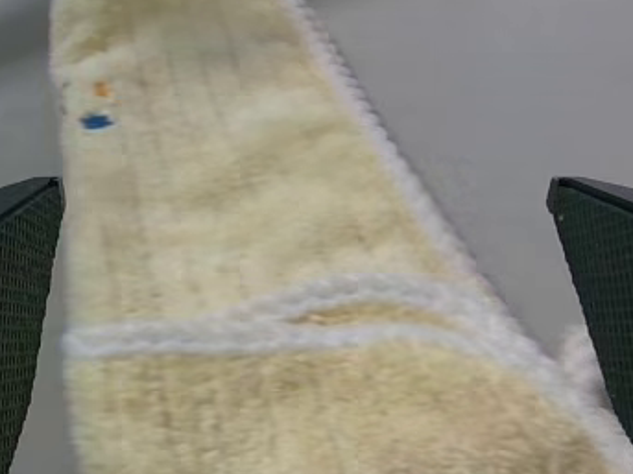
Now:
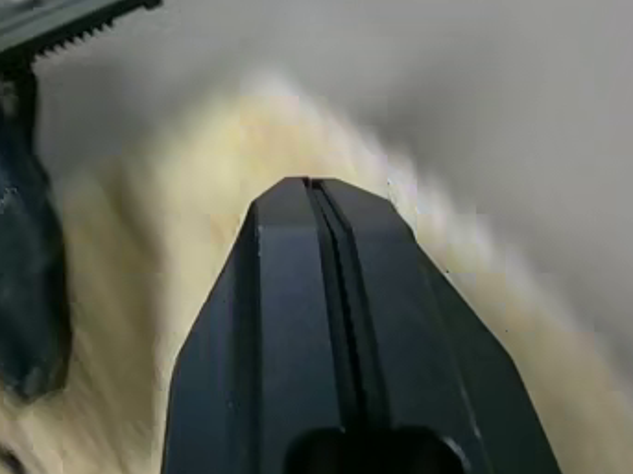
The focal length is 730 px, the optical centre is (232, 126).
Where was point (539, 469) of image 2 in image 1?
on the gripper
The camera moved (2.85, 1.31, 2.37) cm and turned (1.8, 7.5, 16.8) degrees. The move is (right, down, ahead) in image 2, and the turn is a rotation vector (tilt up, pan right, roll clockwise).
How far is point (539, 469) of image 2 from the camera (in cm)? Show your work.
Match in image 1: it moves with the camera, so can't triangulate
Depth by eye ~ 5.9 cm
